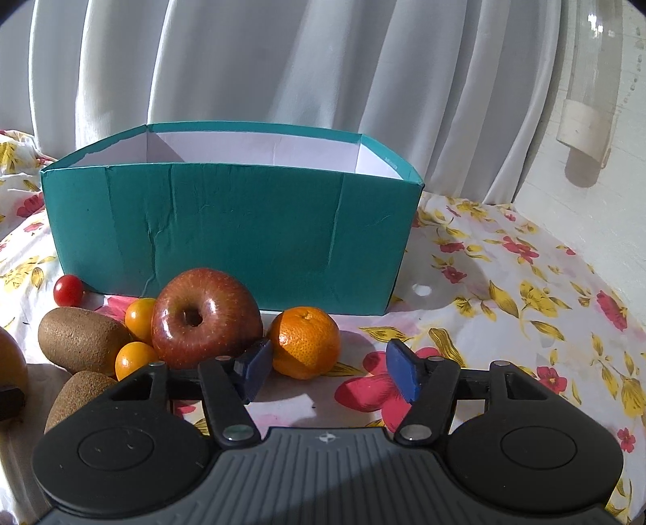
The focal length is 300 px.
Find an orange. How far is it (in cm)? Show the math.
Position in the image: (306, 338)
Edge pixels: (298, 306), (312, 377)
Size in pixels = sqrt((312 - 298)^2 + (377 - 306)^2) = 72 px
True size: about 4.2 cm
Depth = focal length * true size / size in pixels = 300 * 4.2 / 72 = 17.5 cm
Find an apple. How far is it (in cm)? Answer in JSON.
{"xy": [205, 314], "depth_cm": 14.5}
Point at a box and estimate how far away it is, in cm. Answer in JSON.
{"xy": [306, 214], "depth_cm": 18.1}
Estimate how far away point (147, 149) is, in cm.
32.0
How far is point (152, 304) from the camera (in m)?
0.170
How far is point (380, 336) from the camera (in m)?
0.217
